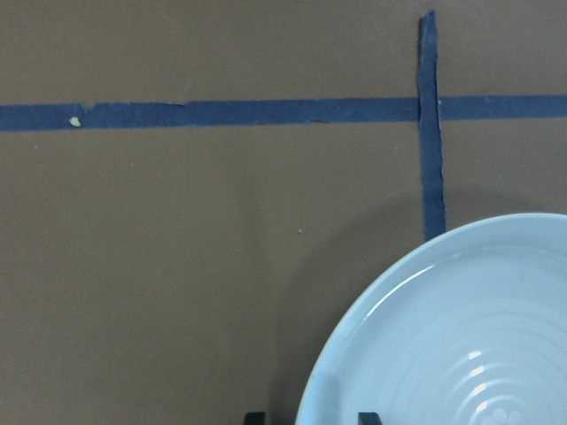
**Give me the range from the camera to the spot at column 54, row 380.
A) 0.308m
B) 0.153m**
B)

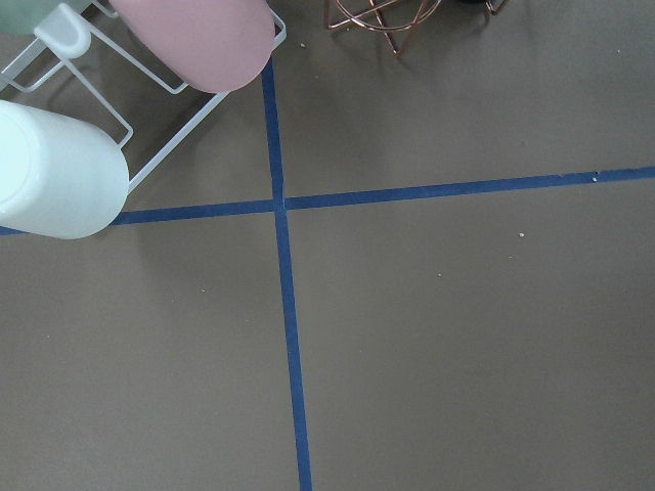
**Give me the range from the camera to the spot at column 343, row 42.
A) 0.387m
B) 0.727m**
A)

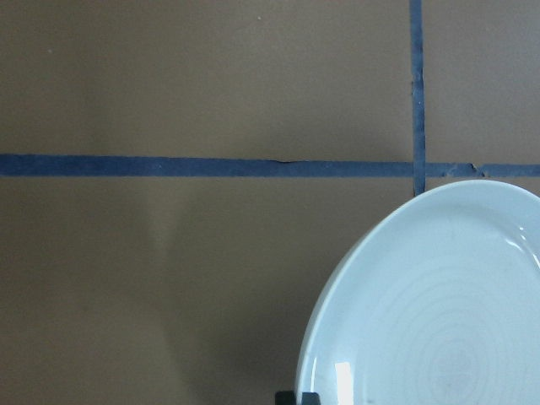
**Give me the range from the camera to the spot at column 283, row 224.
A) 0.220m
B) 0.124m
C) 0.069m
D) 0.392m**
A)

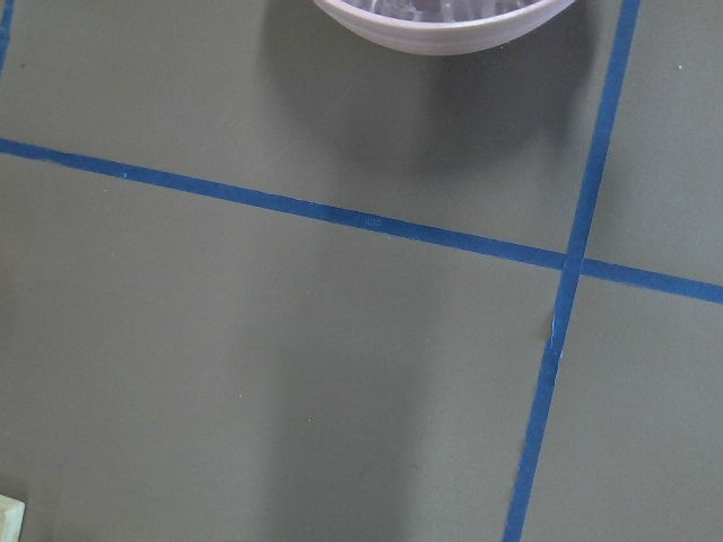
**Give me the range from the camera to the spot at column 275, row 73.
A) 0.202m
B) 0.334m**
B)

